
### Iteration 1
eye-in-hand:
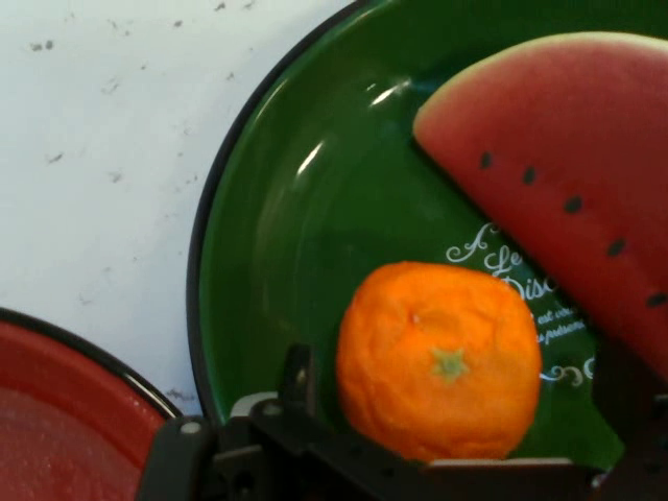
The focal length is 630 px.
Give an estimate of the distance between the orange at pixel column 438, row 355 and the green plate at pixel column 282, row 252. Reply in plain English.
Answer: About 75 mm.
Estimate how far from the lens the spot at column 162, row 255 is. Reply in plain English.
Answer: Depth: 229 mm.
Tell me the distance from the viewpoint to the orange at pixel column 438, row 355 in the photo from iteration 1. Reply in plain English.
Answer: The depth is 169 mm.

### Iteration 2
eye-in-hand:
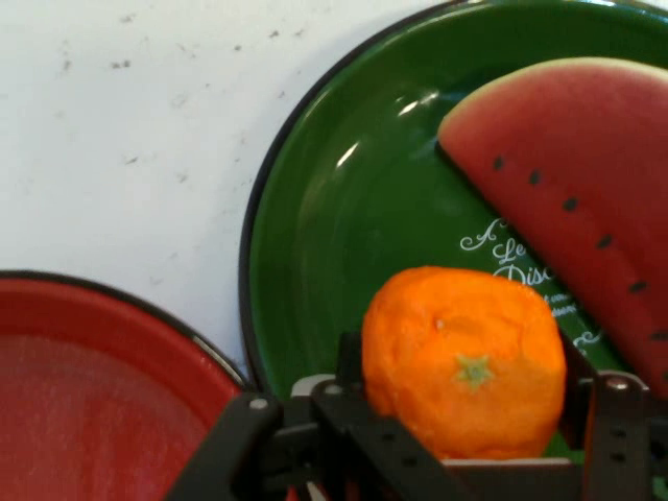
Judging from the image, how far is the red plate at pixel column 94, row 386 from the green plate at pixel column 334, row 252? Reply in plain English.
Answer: Looks like 107 mm.
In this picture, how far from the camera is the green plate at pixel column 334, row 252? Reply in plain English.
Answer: I'd estimate 260 mm.

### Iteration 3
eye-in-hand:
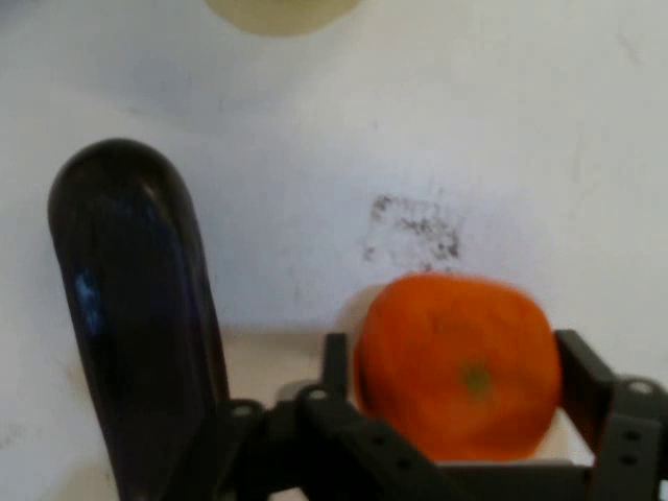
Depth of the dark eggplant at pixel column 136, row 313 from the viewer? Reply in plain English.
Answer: Looks like 179 mm.
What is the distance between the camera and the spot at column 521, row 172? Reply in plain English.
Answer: 226 mm from the camera.
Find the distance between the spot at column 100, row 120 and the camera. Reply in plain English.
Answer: Depth: 215 mm.
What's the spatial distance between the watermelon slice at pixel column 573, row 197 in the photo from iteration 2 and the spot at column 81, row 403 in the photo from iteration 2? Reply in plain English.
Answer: I'd say 202 mm.
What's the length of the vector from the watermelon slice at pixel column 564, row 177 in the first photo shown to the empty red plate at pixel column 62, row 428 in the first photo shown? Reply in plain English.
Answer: It comes to 177 mm.
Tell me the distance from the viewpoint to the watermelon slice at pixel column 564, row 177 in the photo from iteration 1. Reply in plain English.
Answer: Its depth is about 202 mm.
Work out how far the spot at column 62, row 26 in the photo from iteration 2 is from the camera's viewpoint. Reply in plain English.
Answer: About 301 mm from the camera.
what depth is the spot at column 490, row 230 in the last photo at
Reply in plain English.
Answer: About 223 mm from the camera.
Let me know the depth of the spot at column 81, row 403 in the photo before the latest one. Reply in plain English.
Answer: Around 246 mm.
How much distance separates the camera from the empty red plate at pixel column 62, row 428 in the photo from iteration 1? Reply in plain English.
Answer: 200 mm, roughly.
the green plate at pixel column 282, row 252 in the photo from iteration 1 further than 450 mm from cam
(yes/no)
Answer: no
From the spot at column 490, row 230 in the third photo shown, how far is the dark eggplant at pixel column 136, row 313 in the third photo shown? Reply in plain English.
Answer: Straight line: 122 mm.
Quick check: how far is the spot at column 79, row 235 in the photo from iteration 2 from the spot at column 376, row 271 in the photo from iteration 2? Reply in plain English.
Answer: I get 129 mm.
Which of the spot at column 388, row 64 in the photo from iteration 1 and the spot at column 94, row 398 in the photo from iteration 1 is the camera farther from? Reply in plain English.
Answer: The more distant is the spot at column 388, row 64 in the photo from iteration 1.
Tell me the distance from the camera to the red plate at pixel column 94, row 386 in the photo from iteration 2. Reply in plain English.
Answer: It's roughly 245 mm from the lens.
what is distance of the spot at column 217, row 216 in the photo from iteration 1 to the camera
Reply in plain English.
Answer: Close to 207 mm.
